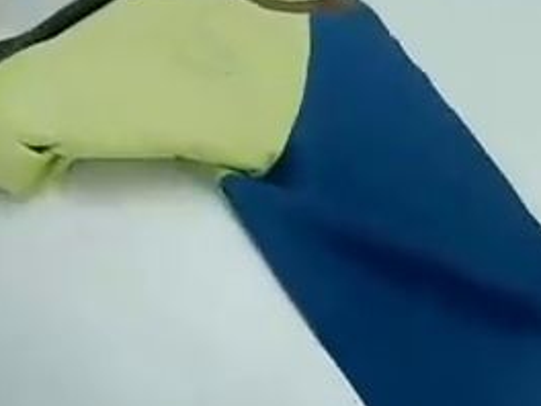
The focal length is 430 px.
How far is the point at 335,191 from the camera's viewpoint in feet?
0.64

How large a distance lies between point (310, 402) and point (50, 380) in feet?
0.39

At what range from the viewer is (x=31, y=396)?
162mm

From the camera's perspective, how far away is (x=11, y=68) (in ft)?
0.79

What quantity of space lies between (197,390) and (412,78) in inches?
8.21

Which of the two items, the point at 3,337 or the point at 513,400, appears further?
the point at 3,337

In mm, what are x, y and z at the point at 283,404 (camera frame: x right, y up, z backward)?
(4, -76, -151)

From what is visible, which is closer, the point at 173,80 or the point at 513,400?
the point at 513,400

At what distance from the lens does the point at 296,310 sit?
0.569 feet

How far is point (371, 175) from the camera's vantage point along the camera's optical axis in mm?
201

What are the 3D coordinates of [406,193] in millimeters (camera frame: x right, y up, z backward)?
(63, 5, -194)

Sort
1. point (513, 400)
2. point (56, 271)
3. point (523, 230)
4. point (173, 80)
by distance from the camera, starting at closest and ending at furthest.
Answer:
point (513, 400) < point (523, 230) < point (56, 271) < point (173, 80)

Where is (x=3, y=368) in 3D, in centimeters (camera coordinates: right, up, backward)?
(-13.4, -7.5, -17.2)

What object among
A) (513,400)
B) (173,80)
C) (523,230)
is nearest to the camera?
(513,400)

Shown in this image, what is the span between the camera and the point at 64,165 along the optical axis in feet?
0.77

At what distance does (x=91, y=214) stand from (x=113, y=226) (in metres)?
0.02

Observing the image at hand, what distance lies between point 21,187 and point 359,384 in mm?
208

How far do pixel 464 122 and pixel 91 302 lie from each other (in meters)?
0.22

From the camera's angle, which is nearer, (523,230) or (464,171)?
(523,230)

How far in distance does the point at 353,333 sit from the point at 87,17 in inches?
12.89

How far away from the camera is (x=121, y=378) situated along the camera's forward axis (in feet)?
0.54

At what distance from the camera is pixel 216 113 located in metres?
0.21

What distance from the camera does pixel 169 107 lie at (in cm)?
21.2
